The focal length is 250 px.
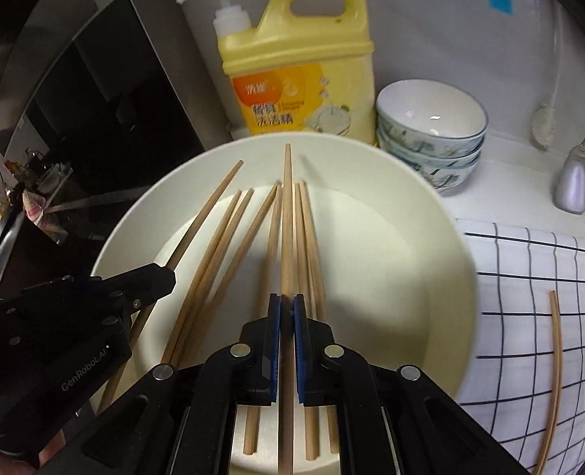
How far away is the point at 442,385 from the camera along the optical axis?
3.64 inches

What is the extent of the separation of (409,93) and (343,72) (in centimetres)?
9.3

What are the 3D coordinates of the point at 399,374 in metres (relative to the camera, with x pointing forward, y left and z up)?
(0.063, -0.034, -0.042)

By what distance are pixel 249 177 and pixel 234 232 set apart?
2.46 inches

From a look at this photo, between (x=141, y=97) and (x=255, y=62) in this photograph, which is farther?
(x=141, y=97)

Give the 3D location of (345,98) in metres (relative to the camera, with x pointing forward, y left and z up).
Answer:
(0.194, -0.049, 0.127)

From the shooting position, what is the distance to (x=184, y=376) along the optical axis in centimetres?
6.6

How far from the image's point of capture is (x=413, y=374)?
0.202ft

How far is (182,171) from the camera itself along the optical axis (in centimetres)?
22.1

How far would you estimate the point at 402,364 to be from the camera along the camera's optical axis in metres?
0.136

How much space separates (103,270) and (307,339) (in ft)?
0.657

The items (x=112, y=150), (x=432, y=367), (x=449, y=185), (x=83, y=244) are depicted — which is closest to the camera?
(x=432, y=367)

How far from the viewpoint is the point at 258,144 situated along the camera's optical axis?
0.730ft

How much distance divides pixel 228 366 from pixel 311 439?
0.099m

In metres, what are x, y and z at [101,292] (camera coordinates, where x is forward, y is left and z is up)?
(0.098, 0.100, -0.028)

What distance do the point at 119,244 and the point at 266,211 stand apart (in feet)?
0.490

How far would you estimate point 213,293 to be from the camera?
0.625 feet

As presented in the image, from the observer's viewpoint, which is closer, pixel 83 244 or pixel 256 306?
pixel 256 306

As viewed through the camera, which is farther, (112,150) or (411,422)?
(112,150)

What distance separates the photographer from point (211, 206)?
0.636ft

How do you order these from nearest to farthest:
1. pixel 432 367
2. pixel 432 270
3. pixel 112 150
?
1. pixel 432 367
2. pixel 432 270
3. pixel 112 150

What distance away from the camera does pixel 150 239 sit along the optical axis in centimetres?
22.4

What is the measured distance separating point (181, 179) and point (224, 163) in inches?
1.83
